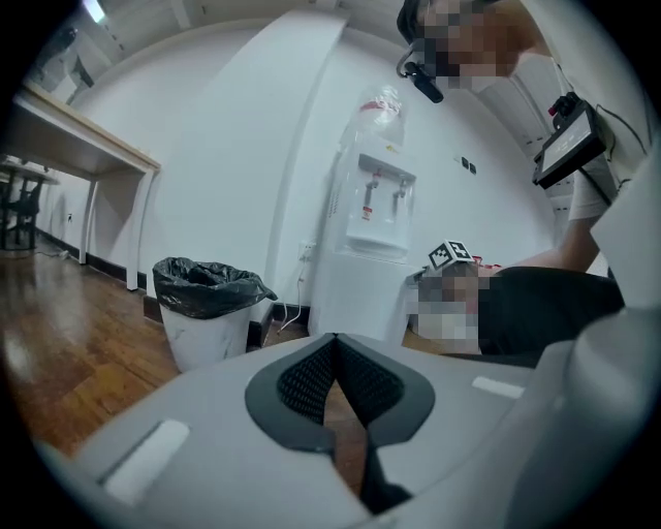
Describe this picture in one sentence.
A wide-angle view from a gripper shows a room with white walls, a water cooler, a lined bin, a table and a person with a blurred face on the right.
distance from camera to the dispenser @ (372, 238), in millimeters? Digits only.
519
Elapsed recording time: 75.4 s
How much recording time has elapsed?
75.4 seconds
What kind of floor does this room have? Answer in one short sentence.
The room has a brown wood-look floor.
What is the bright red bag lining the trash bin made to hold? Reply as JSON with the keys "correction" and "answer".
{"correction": "The bag lining the bin is black, not bright red.", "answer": "It is made to hold trash."}
